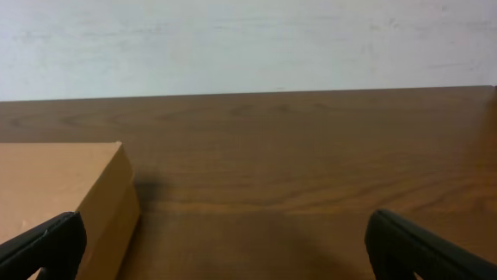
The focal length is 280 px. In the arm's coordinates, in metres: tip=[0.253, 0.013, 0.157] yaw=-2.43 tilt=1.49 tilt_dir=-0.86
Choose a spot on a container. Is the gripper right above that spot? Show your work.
Container: at (33, 191)
Going straight down, the gripper lands: below the picture
Error right in the picture ≈ -0.153 m
Error up in the picture ≈ 0.103 m
Picture right, in the arm's axes = (cos(yaw), sin(yaw)) = (cos(-2.43), sin(-2.43)) = (-0.757, -0.653)
Picture up, in the arm's axes = (-sin(yaw), cos(yaw)) = (0.653, -0.757)
Move = error right × picture right + error up × picture up = -0.153 × (-0.757, -0.653) + 0.103 × (0.653, -0.757) = (0.183, 0.022) m
New position = tip + move = (0.253, 0.013) + (0.183, 0.022) = (0.436, 0.035) m
Distance to move = √(0.183² + 0.022²) = 0.184 m
Lined up (within 0.02 m)? 0.184 ≥ 0.02, so no
